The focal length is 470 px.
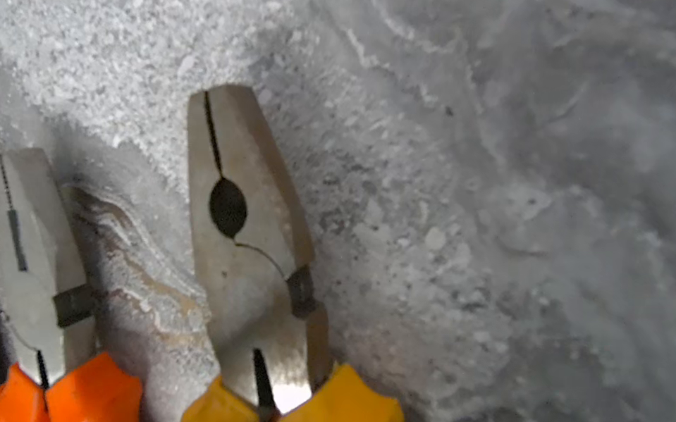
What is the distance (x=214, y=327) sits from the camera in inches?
3.68

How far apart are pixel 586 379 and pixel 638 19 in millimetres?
56

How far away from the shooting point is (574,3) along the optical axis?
0.271 feet

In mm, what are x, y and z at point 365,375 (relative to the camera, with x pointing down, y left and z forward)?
(33, -5, 103)

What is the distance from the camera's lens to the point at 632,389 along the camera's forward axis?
0.087 meters

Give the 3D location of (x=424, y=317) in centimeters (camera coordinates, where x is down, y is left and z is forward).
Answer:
(2.0, -1.7, 9.8)

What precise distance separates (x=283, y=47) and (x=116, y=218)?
64 mm

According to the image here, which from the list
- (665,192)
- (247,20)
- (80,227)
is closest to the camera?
(665,192)

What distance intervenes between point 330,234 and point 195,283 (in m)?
0.039

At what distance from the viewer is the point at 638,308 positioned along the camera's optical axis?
0.085 metres

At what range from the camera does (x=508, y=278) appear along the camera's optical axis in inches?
3.59

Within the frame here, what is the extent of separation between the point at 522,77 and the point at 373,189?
3.2 cm

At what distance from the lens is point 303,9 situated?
0.322 feet

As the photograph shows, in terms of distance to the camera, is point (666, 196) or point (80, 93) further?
point (80, 93)

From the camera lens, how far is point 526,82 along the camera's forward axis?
86 millimetres

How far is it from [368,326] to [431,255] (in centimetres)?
2.0

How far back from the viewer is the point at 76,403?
4.40 inches

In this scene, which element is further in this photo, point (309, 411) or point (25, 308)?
point (25, 308)

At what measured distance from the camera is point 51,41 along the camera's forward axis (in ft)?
0.407

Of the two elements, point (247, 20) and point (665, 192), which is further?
point (247, 20)

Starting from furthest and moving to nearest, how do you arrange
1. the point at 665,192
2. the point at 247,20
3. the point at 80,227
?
1. the point at 80,227
2. the point at 247,20
3. the point at 665,192

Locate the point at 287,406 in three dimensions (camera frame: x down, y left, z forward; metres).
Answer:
(0.036, 0.011, 0.092)
